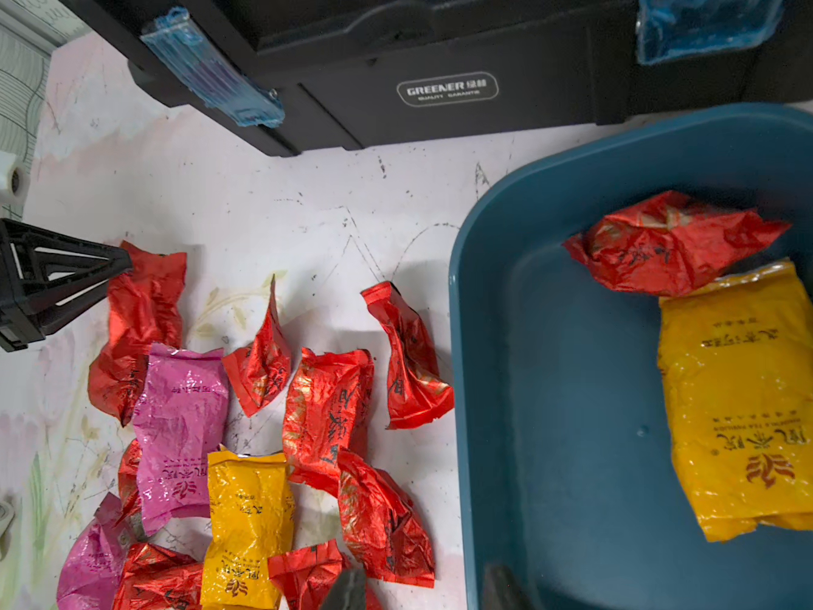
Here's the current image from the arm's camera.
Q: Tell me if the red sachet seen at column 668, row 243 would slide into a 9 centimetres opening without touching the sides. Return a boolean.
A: true
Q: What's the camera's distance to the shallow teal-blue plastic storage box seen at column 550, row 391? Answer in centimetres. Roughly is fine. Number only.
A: 24
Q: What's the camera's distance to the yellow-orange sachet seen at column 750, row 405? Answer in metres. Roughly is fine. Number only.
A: 0.18
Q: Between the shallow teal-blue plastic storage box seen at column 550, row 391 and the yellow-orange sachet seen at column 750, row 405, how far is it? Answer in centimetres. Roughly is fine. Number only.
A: 9
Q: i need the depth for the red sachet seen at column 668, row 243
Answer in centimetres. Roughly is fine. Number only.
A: 19
